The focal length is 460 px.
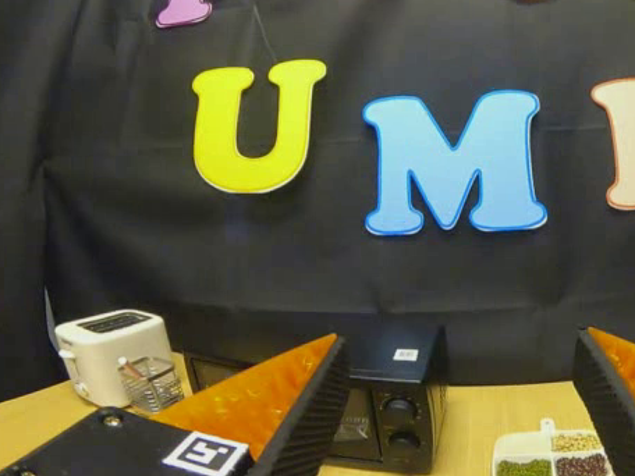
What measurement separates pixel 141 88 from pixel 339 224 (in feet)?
2.041

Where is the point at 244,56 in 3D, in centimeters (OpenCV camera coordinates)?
(-18.1, -43.5, 91.0)

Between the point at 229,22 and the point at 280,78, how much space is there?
9.25 inches

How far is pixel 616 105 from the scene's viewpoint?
67.0 centimetres

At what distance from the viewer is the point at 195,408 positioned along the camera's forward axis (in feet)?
0.369

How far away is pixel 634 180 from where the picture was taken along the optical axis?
66.5 centimetres

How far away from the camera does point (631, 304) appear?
0.671 m

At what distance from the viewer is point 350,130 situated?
834 mm

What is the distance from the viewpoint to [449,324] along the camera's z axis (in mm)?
783

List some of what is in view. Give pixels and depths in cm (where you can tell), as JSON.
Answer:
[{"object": "oven", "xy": [380, 412], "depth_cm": 47.3}, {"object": "small wire basket", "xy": [149, 383]}]

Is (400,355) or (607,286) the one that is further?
(607,286)

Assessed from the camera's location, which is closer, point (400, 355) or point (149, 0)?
point (400, 355)

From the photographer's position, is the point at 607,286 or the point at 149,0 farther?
the point at 149,0

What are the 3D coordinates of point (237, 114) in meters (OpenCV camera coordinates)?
(-0.178, -0.281, 0.909)

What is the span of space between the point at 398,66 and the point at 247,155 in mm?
368

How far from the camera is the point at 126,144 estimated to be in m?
1.001

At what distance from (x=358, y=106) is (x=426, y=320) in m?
0.476

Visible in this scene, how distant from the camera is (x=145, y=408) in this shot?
2.090ft
